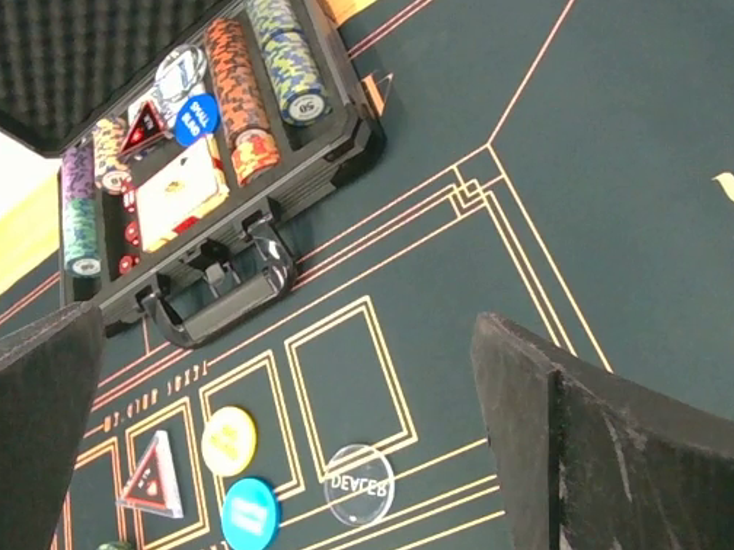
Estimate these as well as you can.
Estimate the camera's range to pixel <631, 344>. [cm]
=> 35.6
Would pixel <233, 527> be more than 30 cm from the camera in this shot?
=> yep
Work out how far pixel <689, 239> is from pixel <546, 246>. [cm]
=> 7.6
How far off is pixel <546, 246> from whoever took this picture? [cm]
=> 39.6
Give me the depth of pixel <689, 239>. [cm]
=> 35.6
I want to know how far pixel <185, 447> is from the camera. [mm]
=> 500
